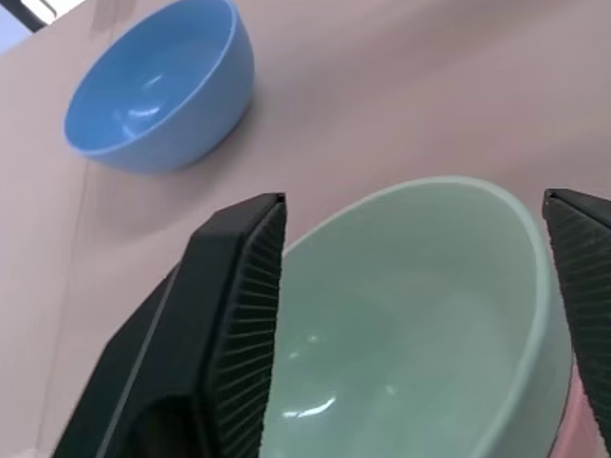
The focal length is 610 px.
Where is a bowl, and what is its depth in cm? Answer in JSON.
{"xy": [166, 92], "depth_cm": 43.9}
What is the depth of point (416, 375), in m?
0.211
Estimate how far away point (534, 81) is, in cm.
29.3
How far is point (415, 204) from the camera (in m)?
0.201
